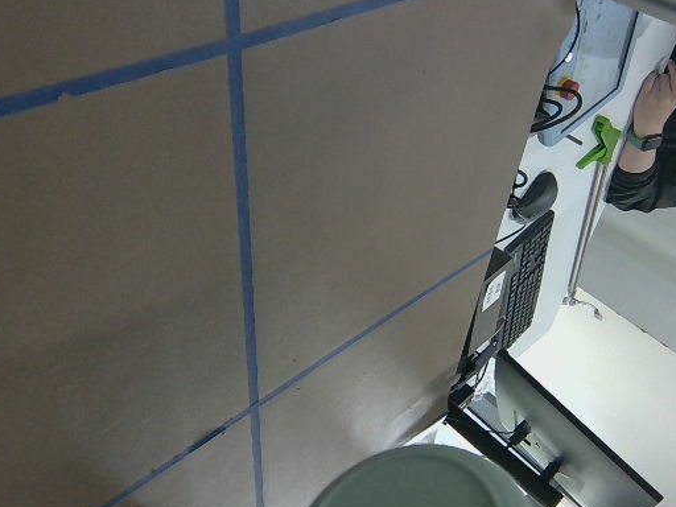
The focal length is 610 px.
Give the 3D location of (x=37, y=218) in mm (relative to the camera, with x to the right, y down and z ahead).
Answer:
(-169, -20, 351)

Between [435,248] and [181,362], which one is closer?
[181,362]

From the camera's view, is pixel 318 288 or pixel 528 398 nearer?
pixel 318 288

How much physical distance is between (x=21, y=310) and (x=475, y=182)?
18.88 inches

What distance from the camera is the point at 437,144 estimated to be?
588 mm

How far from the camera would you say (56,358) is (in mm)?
420

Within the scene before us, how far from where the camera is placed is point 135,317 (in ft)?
1.47

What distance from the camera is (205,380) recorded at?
0.55m

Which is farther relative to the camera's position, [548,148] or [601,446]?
[548,148]

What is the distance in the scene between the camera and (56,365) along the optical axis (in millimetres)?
424

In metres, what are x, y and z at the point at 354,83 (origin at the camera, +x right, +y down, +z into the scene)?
(0.013, -0.129, 0.461)

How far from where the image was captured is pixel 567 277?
1.60 m

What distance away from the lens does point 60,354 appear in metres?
0.42

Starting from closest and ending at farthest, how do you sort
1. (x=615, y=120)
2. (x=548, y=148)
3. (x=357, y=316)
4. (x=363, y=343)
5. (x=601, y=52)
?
(x=357, y=316), (x=363, y=343), (x=601, y=52), (x=548, y=148), (x=615, y=120)

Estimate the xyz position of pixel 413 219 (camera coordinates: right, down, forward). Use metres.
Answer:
(0.080, -0.035, 0.641)

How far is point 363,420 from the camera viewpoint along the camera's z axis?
866mm

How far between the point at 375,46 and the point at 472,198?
0.975ft

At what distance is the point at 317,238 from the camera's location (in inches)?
21.35

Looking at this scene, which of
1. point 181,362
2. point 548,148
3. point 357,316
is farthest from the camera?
point 548,148

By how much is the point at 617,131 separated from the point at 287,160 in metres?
0.95

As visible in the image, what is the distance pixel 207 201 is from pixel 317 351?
0.28m

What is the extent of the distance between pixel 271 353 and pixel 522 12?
0.40m

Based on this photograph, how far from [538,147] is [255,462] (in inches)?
26.08
